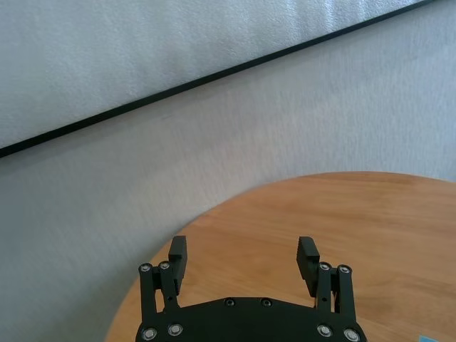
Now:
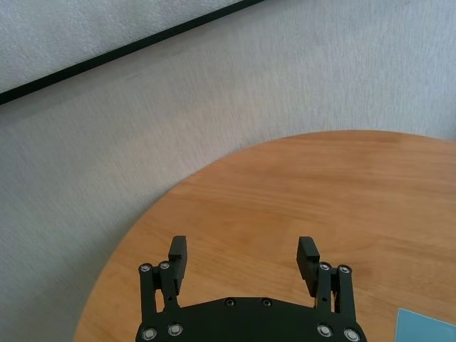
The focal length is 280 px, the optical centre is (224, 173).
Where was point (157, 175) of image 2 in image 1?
[180, 207]
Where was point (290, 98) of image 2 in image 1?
[307, 140]
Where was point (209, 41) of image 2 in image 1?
[235, 88]
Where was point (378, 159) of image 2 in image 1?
[393, 200]
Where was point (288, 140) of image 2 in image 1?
[305, 179]
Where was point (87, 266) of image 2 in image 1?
[107, 292]
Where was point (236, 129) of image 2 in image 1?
[256, 166]
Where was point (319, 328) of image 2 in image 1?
on the gripper
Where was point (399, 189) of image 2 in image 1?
[415, 229]
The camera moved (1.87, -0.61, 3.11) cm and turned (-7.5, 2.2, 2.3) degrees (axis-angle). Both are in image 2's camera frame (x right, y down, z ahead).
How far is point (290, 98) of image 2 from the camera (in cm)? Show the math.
Same point in image 1: (307, 140)
Lens distortion: small
With the camera's turn undone = (307, 140) rotated by (7.5, -2.2, -2.3) degrees = (295, 99)
Disparity in x = 295 - 290 = 5 px, too small to triangulate
Estimated depth: about 59.4 cm
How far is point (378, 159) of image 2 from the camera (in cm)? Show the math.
Same point in image 1: (393, 200)
Lens distortion: small
With the camera's turn undone = (393, 200) rotated by (7.5, -2.2, -2.3) degrees = (378, 157)
Disparity in y = 157 - 159 = -2 px, too small to triangulate
Estimated depth: about 42.7 cm
